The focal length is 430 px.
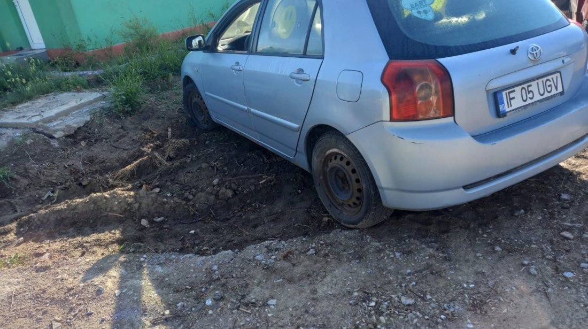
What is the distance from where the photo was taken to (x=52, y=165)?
4.77m

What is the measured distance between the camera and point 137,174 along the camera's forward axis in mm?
4562

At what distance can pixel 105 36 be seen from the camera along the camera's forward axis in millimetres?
9008

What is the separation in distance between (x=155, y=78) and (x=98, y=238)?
4403 millimetres

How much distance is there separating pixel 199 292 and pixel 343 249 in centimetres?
99

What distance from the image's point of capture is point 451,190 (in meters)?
2.51

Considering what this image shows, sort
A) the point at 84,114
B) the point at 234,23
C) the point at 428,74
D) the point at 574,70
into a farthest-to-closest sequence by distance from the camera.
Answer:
the point at 84,114, the point at 234,23, the point at 574,70, the point at 428,74

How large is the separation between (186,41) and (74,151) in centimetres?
196

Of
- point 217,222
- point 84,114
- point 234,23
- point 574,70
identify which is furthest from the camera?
point 84,114

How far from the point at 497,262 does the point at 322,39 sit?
182 cm

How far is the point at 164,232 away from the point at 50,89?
496cm

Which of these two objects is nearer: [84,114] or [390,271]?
[390,271]

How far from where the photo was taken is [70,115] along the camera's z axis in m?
6.05

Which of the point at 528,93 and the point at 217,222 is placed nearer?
the point at 528,93

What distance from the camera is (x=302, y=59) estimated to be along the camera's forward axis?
10.2 feet

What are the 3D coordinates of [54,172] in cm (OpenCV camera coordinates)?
(-256, 9, 462)

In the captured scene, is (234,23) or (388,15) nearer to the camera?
(388,15)

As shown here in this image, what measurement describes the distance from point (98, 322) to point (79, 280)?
530 mm

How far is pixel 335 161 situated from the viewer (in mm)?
3018

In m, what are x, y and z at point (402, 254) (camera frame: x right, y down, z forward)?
(0.70, 0.58, 2.79)

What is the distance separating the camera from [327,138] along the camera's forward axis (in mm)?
2998

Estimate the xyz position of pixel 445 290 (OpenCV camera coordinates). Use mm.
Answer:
(865, 717, 2465)

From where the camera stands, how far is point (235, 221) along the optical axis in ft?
12.0
